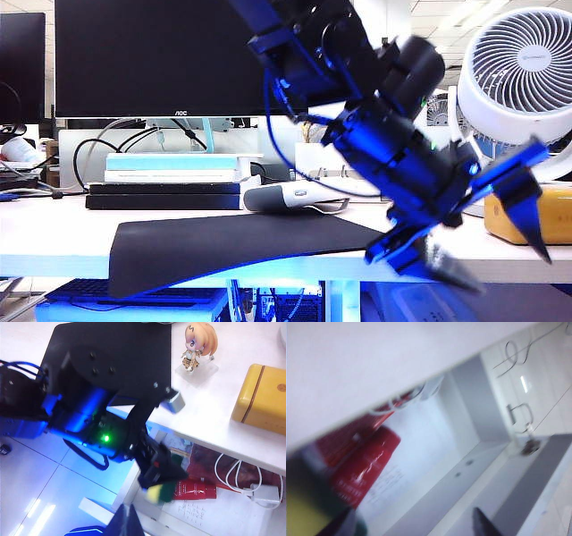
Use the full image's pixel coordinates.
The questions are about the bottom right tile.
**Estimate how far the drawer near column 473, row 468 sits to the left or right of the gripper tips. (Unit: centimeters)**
7.1 cm right

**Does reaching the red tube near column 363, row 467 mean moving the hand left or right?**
Left

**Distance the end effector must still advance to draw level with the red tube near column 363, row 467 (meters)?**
0.111 m

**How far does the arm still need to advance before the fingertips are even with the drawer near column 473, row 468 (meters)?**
0.183 m

